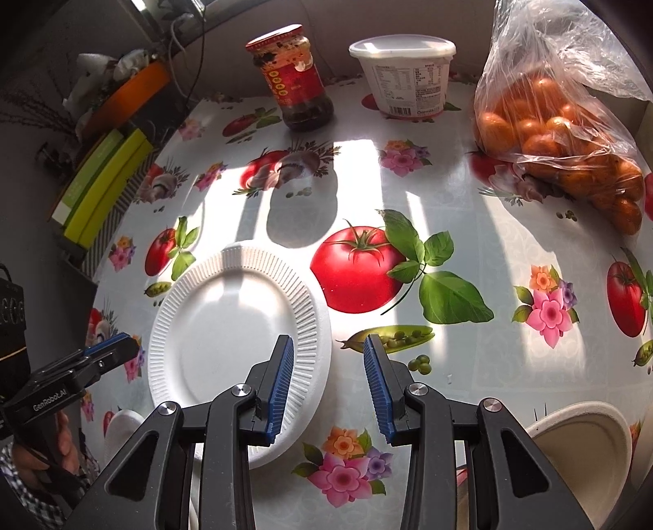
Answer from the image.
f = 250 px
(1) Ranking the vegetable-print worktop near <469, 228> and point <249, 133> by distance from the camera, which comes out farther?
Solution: Point <249, 133>.
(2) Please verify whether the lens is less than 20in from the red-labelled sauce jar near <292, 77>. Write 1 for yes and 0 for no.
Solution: 1
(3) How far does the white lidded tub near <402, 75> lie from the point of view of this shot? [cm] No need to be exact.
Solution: Around 18cm.
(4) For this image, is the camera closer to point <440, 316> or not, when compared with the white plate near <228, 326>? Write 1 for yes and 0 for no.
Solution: 1
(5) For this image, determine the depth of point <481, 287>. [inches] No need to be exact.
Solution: Around 5in.
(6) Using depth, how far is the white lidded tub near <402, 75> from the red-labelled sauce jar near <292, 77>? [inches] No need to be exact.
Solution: Around 5in.
